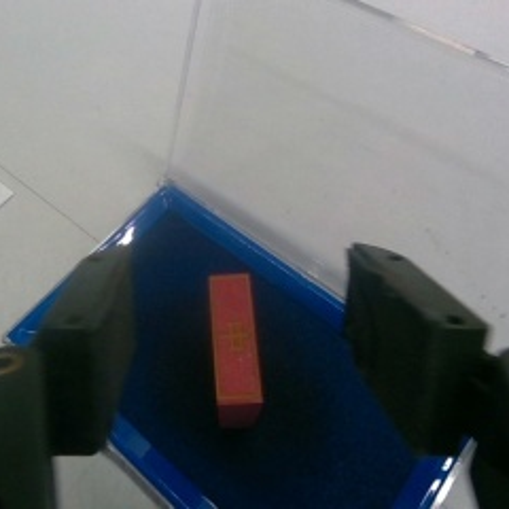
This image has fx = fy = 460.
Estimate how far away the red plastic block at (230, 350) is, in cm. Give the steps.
True size ≈ 1.0 cm
Opposite edges: (215, 352), (257, 349)
Apparent size = sqrt((257 - 215)^2 + (352 - 349)^2) = 42 px
Depth = focal length * true size / apparent size = 460 * 1.0 / 42 = 11.0 cm
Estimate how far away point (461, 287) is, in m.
0.17
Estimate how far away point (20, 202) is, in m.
0.20
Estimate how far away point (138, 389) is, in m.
0.15
